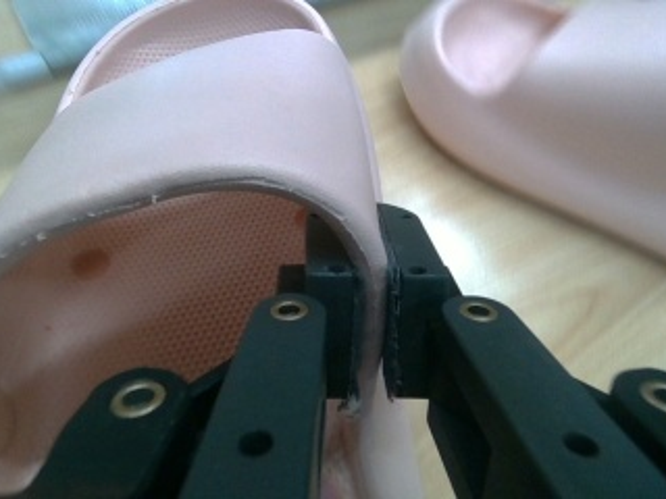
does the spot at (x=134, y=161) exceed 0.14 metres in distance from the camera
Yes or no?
no
